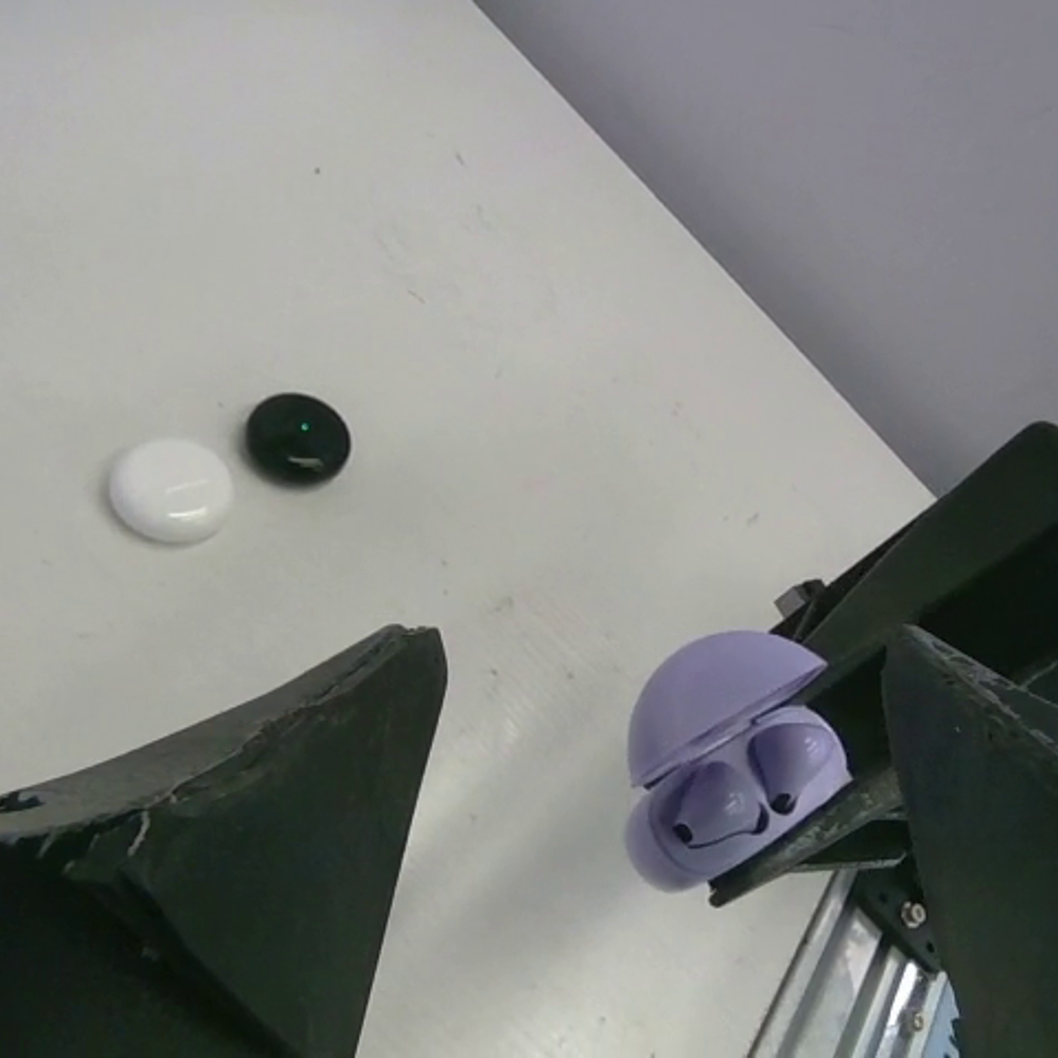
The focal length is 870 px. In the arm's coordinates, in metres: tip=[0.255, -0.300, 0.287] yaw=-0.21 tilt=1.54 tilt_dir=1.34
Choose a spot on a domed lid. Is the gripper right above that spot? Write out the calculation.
Domed lid: pixel (721, 682)
Spot straight below the gripper: (298, 941)
Offset right in the image ≈ 0.019 m
Offset up in the image ≈ 0.001 m
Image right, in the arm's axes = (cos(yaw), sin(yaw)) = (cos(-0.21), sin(-0.21)) = (0.978, -0.208)
Image up, in the arm's axes = (-sin(yaw), cos(yaw)) = (0.208, 0.978)
Move = offset right × image right + offset up × image up = 0.019 × (0.978, -0.208) + 0.001 × (0.208, 0.978) = (0.019, -0.003) m
Goal = tip + move = (0.255, -0.300) + (0.019, -0.003) = (0.274, -0.303) m
Distance to move = √(0.019² + (-0.003)²) = 0.019 m
Lined up (within 0.02 m)? 0.019 < 0.02, so yes
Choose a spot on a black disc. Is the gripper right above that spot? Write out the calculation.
Black disc: pixel (298, 439)
Spot straight below the gripper: (298, 941)
Offset right in the image ≈ -0.060 m
Offset up in the image ≈ 0.210 m
Image right, in the arm's axes = (cos(yaw), sin(yaw)) = (cos(-0.21), sin(-0.21)) = (0.978, -0.208)
Image up, in the arm's axes = (-sin(yaw), cos(yaw)) = (0.208, 0.978)
Move = offset right × image right + offset up × image up = -0.060 × (0.978, -0.208) + 0.210 × (0.208, 0.978) = (-0.015, 0.218) m
Goal = tip + move = (0.255, -0.300) + (-0.015, 0.218) = (0.240, -0.082) m
Distance to move = √((-0.015)² + 0.218²) = 0.219 m
Lined up (within 0.02 m)? 0.219 ≥ 0.02, so no
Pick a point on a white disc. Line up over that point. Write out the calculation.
White disc: pixel (173, 490)
Spot straight below the gripper: (298, 941)
Offset right in the image ≈ -0.100 m
Offset up in the image ≈ 0.163 m
Image right, in the arm's axes = (cos(yaw), sin(yaw)) = (cos(-0.21), sin(-0.21)) = (0.978, -0.208)
Image up, in the arm's axes = (-sin(yaw), cos(yaw)) = (0.208, 0.978)
Move = offset right × image right + offset up × image up = -0.100 × (0.978, -0.208) + 0.163 × (0.208, 0.978) = (-0.064, 0.180) m
Goal = tip + move = (0.255, -0.300) + (-0.064, 0.180) = (0.191, -0.120) m
Distance to move = √((-0.064)² + 0.180²) = 0.191 m
Lined up before moving (within 0.02 m)? 0.191 ≥ 0.02, so no
